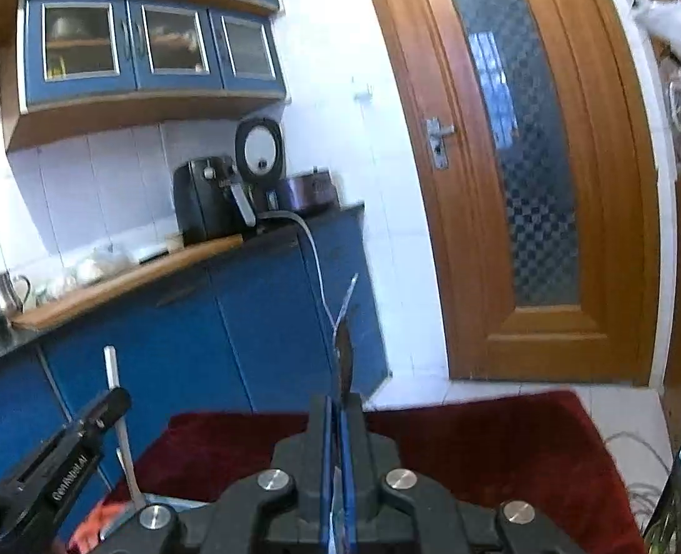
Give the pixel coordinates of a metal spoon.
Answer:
[343,349]

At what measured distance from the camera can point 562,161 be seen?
1078 mm

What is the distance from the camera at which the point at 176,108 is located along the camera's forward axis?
120.9 cm

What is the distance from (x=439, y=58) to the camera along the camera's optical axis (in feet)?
3.80

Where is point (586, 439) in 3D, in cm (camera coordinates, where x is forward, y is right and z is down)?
(30.7, 25.4, 15.9)

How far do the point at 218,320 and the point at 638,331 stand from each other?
139.5 cm

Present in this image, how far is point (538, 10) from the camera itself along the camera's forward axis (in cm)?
92.7

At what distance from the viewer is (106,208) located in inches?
45.07

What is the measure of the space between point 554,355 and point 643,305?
402 millimetres

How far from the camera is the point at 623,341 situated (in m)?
1.11

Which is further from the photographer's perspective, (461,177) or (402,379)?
(402,379)

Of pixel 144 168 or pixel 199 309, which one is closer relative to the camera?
pixel 199 309

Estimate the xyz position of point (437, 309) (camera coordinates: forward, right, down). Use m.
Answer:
(1.504, 0.390, 0.126)

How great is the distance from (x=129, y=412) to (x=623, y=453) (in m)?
1.37

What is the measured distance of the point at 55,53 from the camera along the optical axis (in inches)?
27.80

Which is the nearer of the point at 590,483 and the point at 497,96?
the point at 590,483

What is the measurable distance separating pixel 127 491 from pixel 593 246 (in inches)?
55.08

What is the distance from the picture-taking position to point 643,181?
93.7 centimetres
